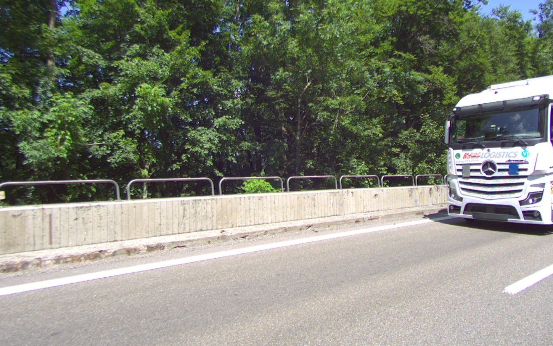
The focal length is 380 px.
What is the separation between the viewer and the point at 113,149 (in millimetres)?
13419

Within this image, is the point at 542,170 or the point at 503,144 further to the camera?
the point at 503,144

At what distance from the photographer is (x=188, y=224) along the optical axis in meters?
7.96

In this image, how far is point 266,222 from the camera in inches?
362

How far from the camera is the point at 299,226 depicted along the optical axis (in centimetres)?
896

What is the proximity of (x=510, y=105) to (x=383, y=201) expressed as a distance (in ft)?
14.8

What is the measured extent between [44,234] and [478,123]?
37.1 ft

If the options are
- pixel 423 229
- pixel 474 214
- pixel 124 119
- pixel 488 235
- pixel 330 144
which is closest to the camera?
pixel 488 235

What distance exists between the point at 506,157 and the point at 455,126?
1.74 m

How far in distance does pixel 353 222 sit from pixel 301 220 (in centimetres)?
143

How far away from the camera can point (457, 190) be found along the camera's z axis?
1028cm

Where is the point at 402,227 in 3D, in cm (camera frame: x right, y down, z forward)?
(318, 131, 950)

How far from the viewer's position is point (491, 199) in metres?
9.33

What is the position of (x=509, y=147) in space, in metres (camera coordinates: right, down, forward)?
(5.62, -0.60, 9.01)

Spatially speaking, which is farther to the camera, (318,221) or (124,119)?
(124,119)

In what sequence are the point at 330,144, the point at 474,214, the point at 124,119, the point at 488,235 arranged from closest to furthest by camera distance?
the point at 488,235, the point at 474,214, the point at 124,119, the point at 330,144

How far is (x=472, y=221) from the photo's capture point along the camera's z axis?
10.4 meters

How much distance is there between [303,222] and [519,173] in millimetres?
5183

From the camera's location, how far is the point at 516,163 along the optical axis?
8855mm

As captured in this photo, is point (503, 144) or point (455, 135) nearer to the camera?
point (503, 144)

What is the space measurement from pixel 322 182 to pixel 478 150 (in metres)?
10.2

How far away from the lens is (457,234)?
8.54 metres

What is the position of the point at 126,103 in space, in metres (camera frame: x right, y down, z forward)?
(-6.04, -2.68, 15.30)
